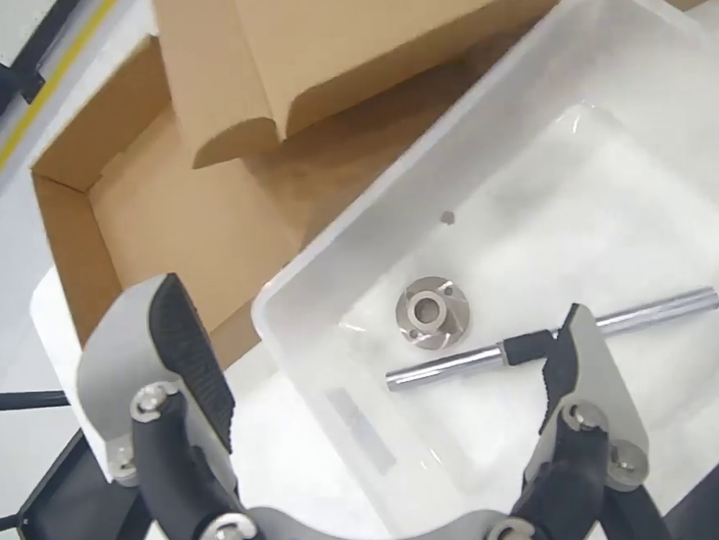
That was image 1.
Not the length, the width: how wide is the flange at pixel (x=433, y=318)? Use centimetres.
6
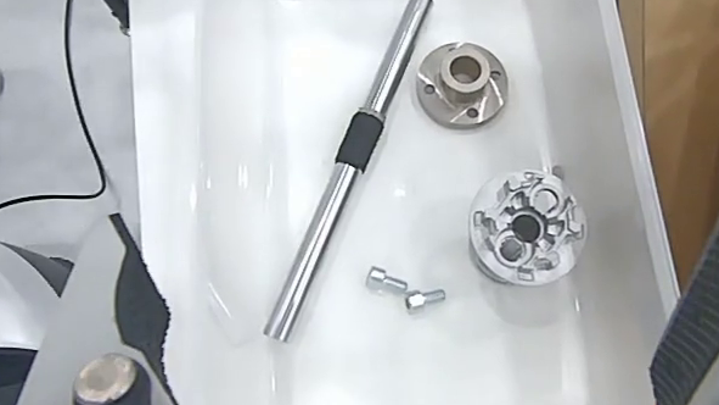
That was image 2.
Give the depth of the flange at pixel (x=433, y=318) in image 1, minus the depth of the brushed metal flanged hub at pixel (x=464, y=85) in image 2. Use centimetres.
-5
